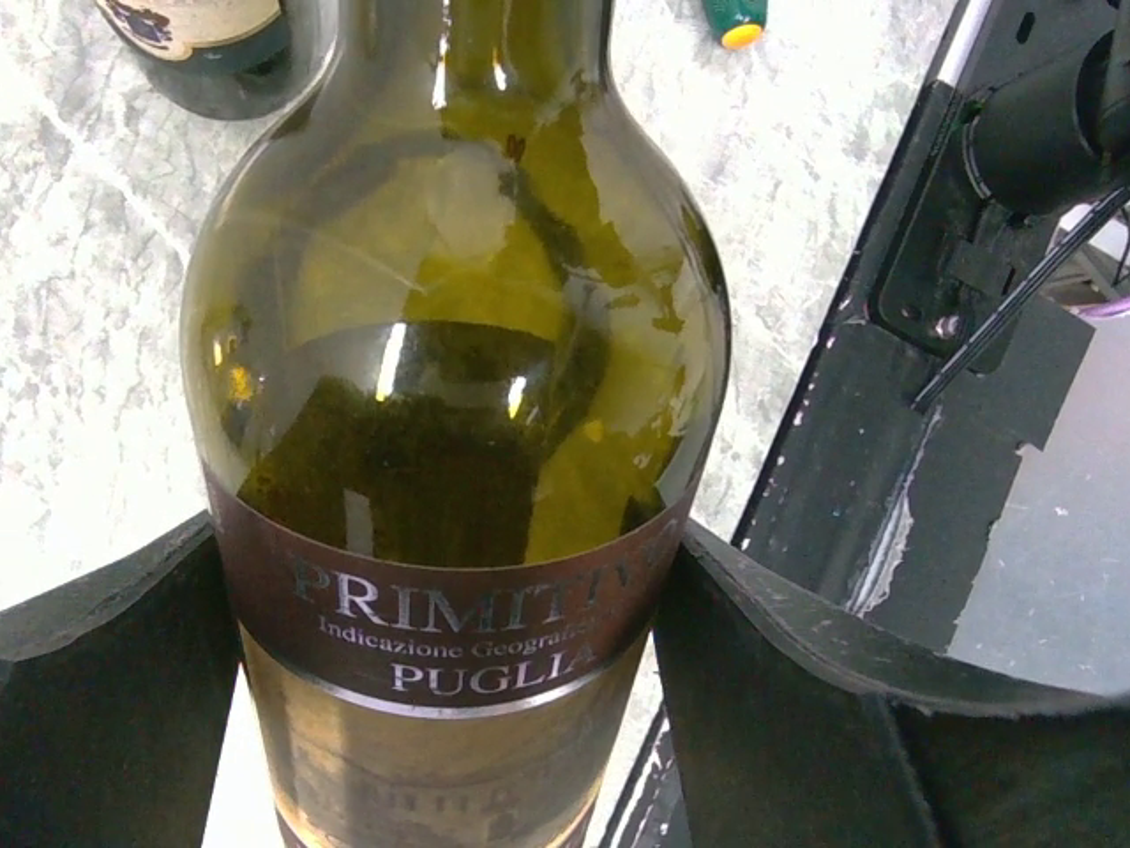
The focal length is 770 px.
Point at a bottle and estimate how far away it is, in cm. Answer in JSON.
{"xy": [456, 317], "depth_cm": 7.7}
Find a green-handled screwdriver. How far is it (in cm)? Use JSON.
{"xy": [737, 34], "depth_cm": 31.9}
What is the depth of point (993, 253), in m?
0.346
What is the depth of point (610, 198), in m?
0.082
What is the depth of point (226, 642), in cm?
12.1
